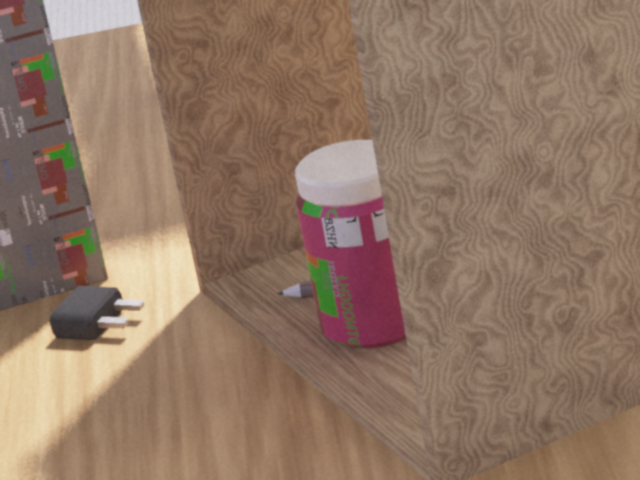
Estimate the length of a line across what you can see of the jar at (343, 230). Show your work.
Real size: about 11.7 cm
Endpoints: (329, 145), (364, 348)
Apparent size = sqrt((364 - 329)^2 + (348 - 145)^2) = 206 px
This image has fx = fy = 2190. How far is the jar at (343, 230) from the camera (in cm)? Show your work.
Distance = focal length * real size / apparent size = 2190 * 11.7 / 206 = 124.4 cm
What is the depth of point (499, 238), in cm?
108.0
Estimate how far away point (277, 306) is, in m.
1.314
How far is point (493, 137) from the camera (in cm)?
105.9
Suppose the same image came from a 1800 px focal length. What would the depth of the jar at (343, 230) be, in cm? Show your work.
Distance = focal length * real size / apparent size = 1800 * 11.7 / 206 = 102.2 cm
